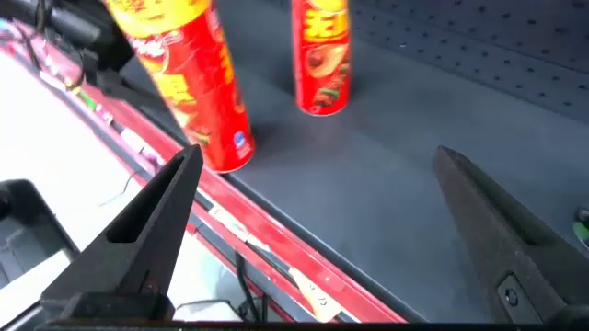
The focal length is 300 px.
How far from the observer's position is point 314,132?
35.1 centimetres

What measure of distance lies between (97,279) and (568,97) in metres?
0.444

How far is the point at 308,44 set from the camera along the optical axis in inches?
11.22

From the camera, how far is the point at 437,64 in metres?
0.401

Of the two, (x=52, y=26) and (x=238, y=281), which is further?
(x=238, y=281)

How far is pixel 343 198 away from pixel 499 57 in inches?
9.82

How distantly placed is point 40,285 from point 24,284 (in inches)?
0.85

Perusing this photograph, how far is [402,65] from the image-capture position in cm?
40.8

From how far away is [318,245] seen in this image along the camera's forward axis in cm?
27.5

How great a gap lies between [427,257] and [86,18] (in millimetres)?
397

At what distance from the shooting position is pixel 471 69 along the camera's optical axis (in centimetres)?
37.8

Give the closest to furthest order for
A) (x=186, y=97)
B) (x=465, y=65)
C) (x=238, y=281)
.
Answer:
(x=186, y=97) → (x=465, y=65) → (x=238, y=281)

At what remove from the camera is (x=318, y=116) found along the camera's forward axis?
0.364 metres

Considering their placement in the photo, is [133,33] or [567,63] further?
[567,63]

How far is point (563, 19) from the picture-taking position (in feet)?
0.950

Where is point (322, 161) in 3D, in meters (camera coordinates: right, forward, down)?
(0.031, 0.327, -0.005)

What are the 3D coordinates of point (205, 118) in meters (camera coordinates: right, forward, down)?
(-0.073, 0.253, -0.040)

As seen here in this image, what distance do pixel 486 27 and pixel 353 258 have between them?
0.294 metres

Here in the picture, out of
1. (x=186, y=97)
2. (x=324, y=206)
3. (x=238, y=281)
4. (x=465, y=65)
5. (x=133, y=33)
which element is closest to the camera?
(x=133, y=33)

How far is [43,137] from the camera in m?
1.565

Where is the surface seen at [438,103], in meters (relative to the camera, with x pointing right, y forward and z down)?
(0.175, 0.365, -0.076)

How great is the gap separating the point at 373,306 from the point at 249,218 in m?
0.143

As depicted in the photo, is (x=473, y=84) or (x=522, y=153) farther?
(x=473, y=84)
